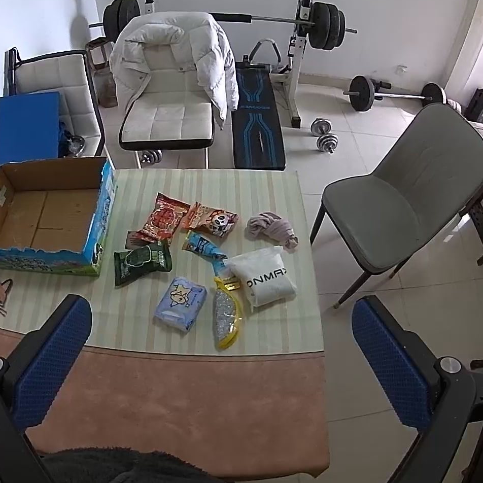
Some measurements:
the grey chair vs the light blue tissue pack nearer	light blue tissue pack
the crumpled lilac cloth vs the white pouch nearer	white pouch
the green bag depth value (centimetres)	59
